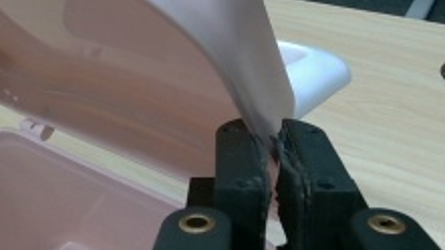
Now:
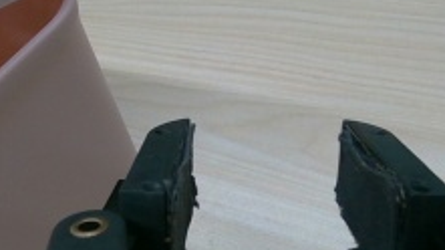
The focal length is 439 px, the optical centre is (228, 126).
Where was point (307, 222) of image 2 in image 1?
out of view
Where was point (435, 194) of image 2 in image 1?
on the gripper
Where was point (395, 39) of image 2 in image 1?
out of view
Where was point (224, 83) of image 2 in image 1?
hidden
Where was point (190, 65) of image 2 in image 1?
hidden
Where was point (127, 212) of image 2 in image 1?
on the gripper
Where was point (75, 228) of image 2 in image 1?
on the gripper
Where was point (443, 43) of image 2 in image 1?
out of view
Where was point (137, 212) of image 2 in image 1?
on the gripper
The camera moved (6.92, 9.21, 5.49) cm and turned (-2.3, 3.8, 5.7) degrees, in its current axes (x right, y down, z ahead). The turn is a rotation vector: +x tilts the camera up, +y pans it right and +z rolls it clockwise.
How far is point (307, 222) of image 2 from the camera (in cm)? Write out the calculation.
Same point in image 1: out of view, so can't triangulate
Estimated depth ≈ 21.3 cm
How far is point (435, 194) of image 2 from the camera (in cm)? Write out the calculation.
Same point in image 1: it moves with the camera, so can't triangulate
Estimated depth ≈ 7.1 cm
